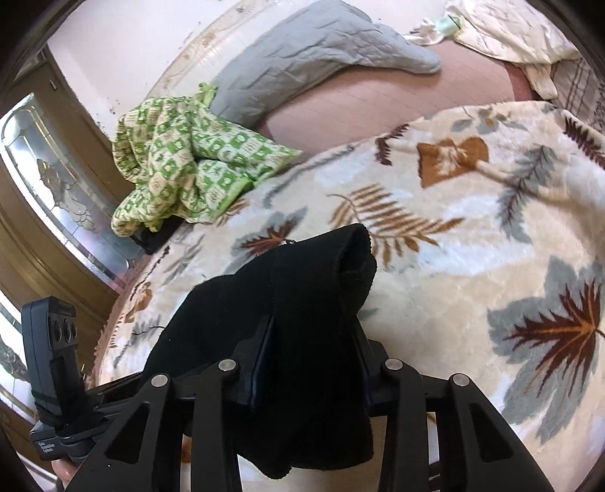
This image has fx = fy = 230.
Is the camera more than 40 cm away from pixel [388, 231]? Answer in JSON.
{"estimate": false}
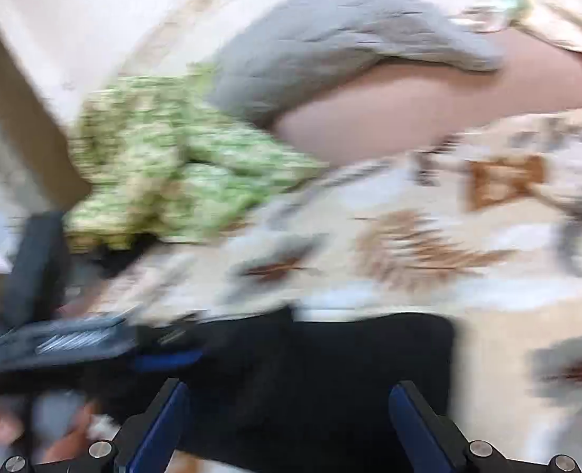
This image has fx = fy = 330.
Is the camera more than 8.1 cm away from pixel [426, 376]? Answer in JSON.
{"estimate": true}
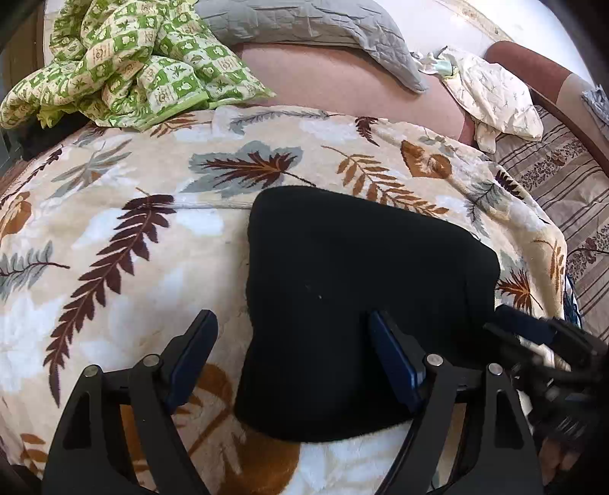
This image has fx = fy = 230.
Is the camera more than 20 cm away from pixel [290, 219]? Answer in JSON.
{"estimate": false}
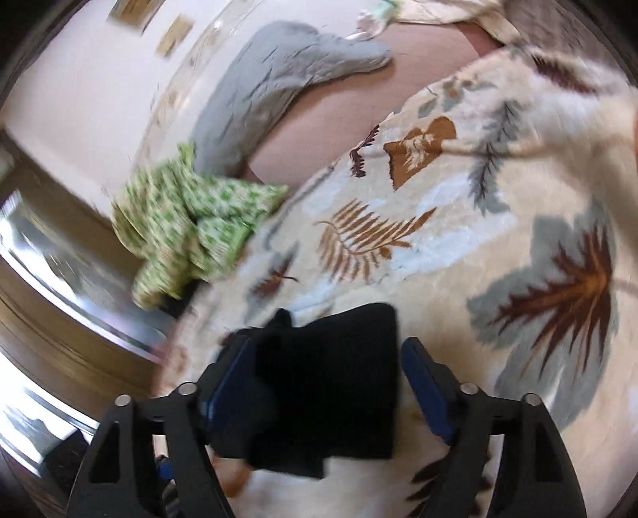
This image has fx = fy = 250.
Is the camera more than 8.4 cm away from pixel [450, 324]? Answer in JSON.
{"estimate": true}
